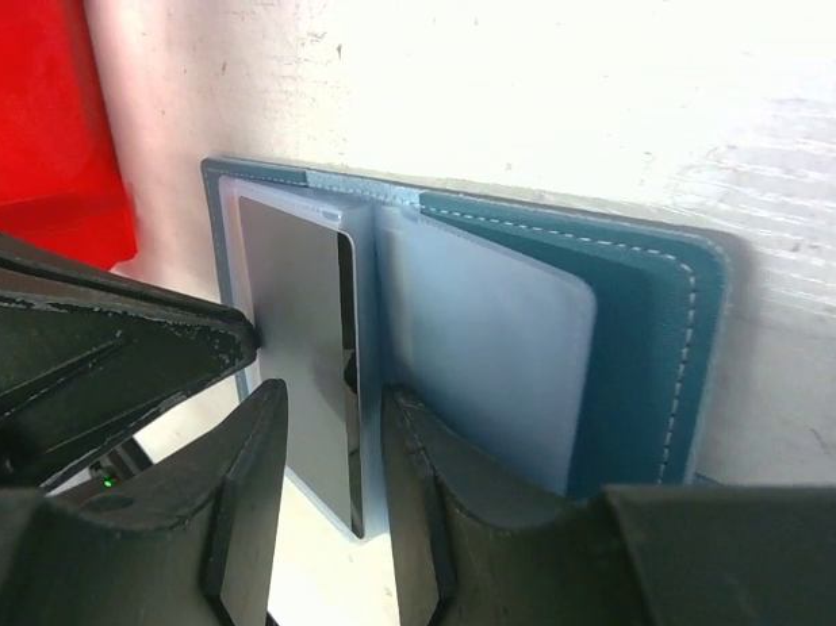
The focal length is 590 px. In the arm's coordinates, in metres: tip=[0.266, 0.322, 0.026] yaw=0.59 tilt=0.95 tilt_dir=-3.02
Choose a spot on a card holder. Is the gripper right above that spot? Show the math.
Card holder: at (613, 280)
Spot straight below the gripper: (338, 392)
Offset right in the image ≈ 0.058 m
Offset up in the image ≈ 0.049 m
Image right, in the arm's axes = (cos(yaw), sin(yaw)) = (cos(0.59), sin(0.59)) = (0.831, 0.556)
Image up, in the arm's axes = (-sin(yaw), cos(yaw)) = (-0.556, 0.831)
Move = offset right * image right + offset up * image up = 0.058 * (0.831, 0.556) + 0.049 * (-0.556, 0.831) = (0.021, 0.073) m
Goal = tip + move = (0.266, 0.322) + (0.021, 0.073) = (0.287, 0.395) m
Distance to move = sqrt(0.021^2 + 0.073^2) = 0.076 m
Lined up (within 0.02 m)? 0.076 >= 0.02, so no
